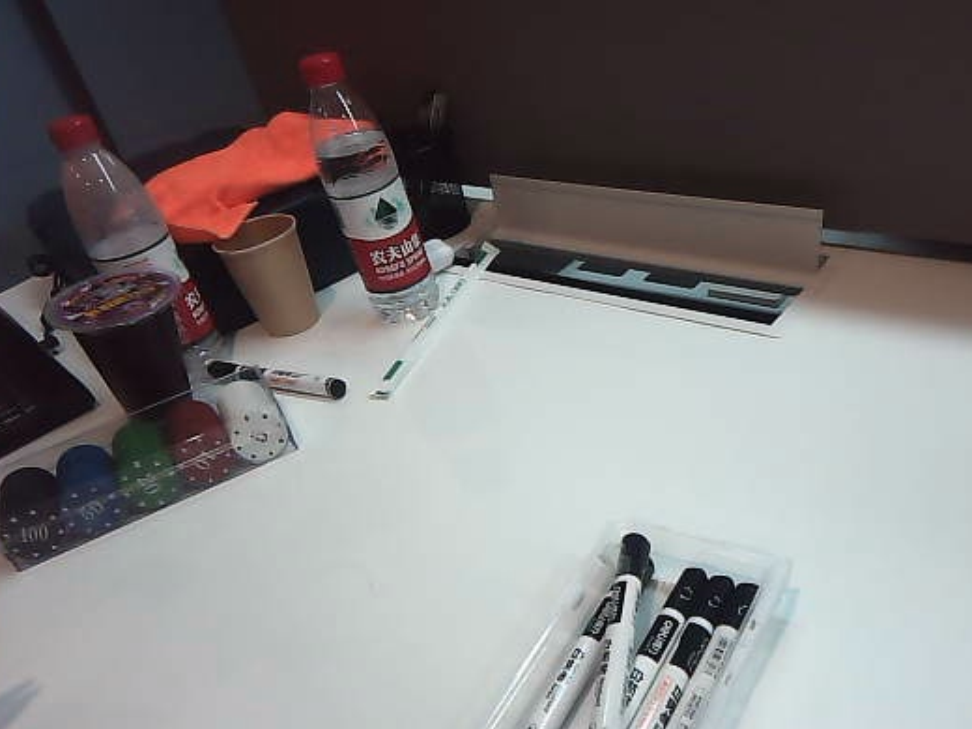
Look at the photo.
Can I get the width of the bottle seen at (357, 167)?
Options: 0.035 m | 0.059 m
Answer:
0.059 m
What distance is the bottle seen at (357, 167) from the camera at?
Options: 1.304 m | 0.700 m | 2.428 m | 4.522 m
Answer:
0.700 m
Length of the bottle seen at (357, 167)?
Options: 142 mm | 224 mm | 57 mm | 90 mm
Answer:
224 mm
